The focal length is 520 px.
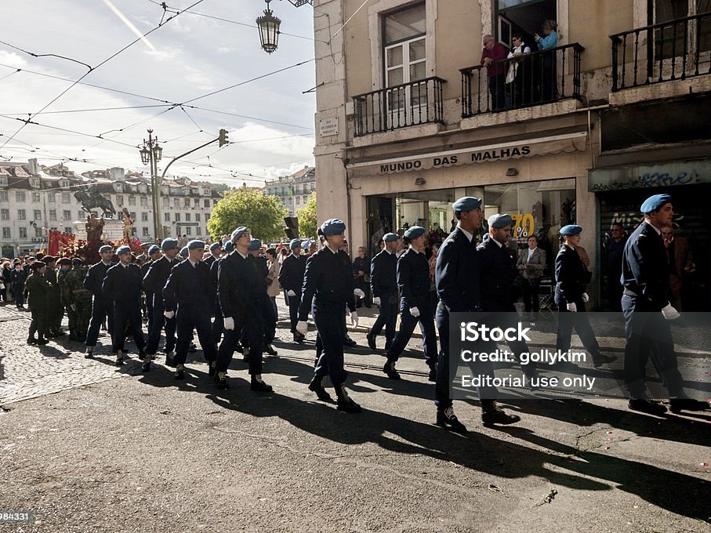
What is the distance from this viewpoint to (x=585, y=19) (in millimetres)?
11150

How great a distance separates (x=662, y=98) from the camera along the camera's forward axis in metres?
10.0

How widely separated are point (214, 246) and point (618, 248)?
24.7 feet

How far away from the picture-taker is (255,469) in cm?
393

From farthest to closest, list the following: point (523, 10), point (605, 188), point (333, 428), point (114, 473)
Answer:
point (523, 10), point (605, 188), point (333, 428), point (114, 473)

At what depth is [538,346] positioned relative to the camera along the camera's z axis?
26.0 feet

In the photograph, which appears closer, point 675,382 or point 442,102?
point 675,382

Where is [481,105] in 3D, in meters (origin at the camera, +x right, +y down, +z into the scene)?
(3.15, -4.01, 12.80)

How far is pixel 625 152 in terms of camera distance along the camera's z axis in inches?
415

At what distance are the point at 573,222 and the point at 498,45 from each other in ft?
14.9

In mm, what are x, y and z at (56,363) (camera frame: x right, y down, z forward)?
(-4900, 1586, 8628)

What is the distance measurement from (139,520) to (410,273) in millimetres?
4114

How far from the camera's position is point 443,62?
13.4 m

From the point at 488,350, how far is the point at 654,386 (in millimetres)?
2113

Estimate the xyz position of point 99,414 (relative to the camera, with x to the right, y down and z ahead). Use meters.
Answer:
(-2.68, 1.55, 5.51)

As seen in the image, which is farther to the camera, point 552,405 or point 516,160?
point 516,160

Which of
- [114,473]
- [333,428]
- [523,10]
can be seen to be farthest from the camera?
[523,10]

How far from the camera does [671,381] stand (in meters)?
4.92

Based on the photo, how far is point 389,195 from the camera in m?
15.1

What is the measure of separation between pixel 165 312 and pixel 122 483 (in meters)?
4.61

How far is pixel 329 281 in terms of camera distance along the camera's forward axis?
18.3 feet

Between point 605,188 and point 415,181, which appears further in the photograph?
point 415,181

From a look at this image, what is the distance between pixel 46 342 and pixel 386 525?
33.0 feet
